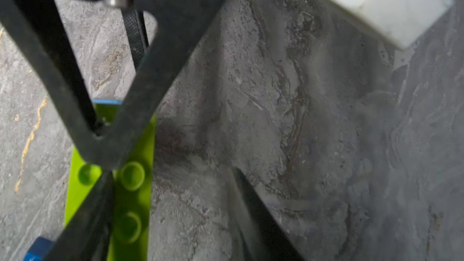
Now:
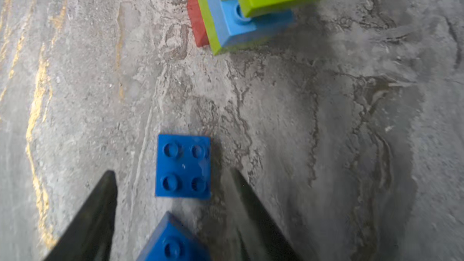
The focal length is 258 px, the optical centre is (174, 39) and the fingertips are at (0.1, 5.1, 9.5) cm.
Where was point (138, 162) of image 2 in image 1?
[10, 258]
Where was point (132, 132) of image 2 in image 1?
[14, 228]
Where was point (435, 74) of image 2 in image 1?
[314, 258]
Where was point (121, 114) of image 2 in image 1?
[9, 206]
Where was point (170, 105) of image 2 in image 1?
[58, 212]
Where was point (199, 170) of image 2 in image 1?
out of view
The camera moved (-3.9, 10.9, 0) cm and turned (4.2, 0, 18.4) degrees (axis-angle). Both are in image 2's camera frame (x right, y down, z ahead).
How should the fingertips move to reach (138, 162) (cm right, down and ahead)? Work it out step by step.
Match in image 1: (10, 258)
Lens distortion: small
Without the rotation = (10, 258) rotated by (-4.2, 0, -18.4) degrees = (84, 338)
Parallax in y = 338 − 162 = 176 px
Pixels from centre = 338 − 39 = 299 px
Depth = (focal length × move down − pixels from centre × move ahead) ÷ parallax = (258 × 10.9 − 299 × 0) ÷ 176 = (2812.2 − 0) ÷ 176 = 2812.2 ÷ 176 = 16.0 cm
Right of the camera ≈ -2.2 cm
Down from the camera ≈ 7.1 cm
Offset = (right, down, depth) − fingertips = (-2.2, 7.1, 16.0) − (0.1, 5.1, 9.5) = (-2.3, 2.0, 6.5) cm
If I closed now, would that point be between the fingertips? no
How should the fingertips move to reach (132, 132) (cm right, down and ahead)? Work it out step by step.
Match in image 1: (14, 228)
Lens distortion: small
Without the rotation = (14, 228) rotated by (-4.2, 0, -18.4) degrees = (79, 303)
Parallax in y = 303 − 132 = 171 px
Pixels from centre = 303 − 39 = 264 px
Depth = (focal length × move down − pixels from centre × move ahead) ÷ parallax = (258 × 10.9 − 264 × 0) ÷ 171 = (2812.2 − 0) ÷ 171 = 2812.2 ÷ 171 = 16.4 cm
Right of the camera ≈ -2.6 cm
Down from the camera ≈ 5.5 cm
Offset = (right, down, depth) − fingertips = (-2.6, 5.5, 16.4) − (0.1, 5.1, 9.5) = (-2.7, 0.4, 6.9) cm
If I closed now, would that point be between the fingertips? no
